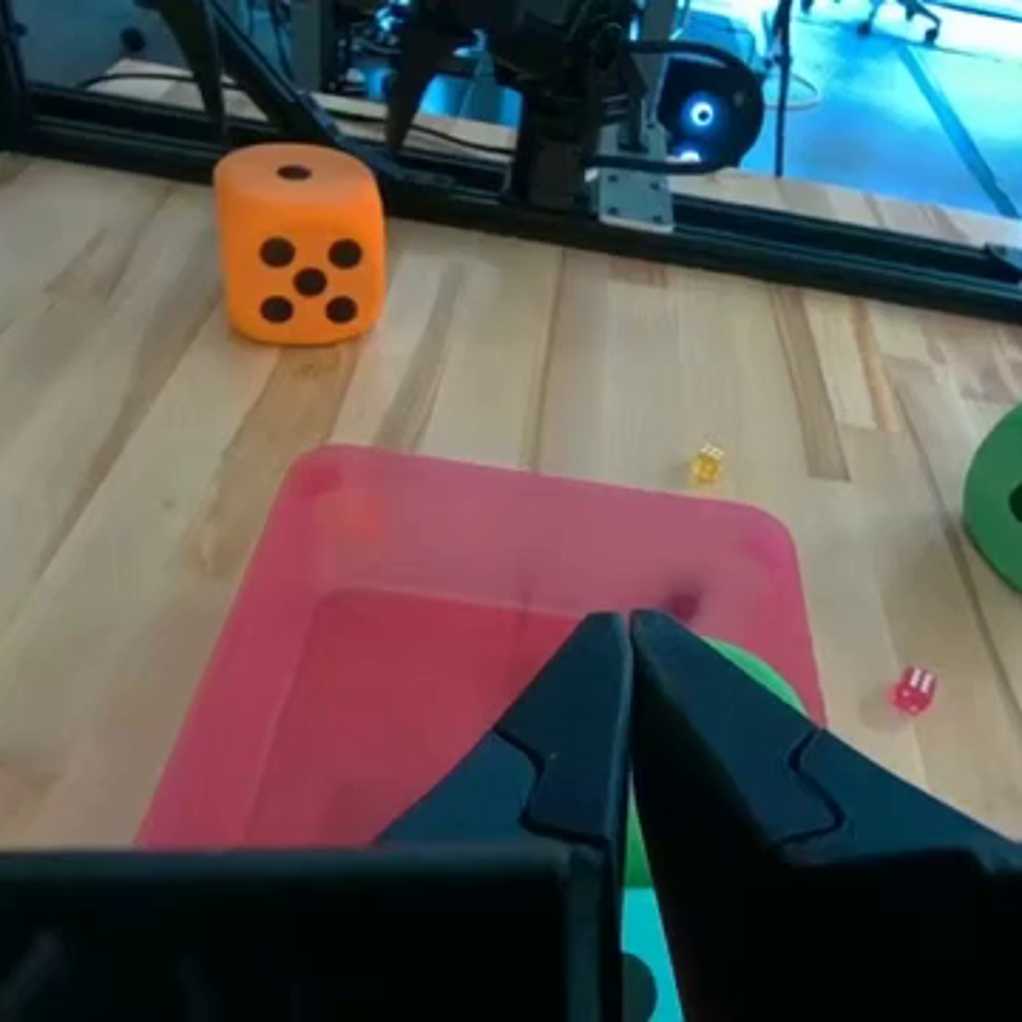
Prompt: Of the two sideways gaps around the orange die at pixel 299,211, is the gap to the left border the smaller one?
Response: yes

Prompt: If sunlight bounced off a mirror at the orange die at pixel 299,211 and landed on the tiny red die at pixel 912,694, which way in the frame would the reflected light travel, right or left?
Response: right

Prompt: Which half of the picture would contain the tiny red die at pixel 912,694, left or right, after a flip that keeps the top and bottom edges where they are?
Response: left

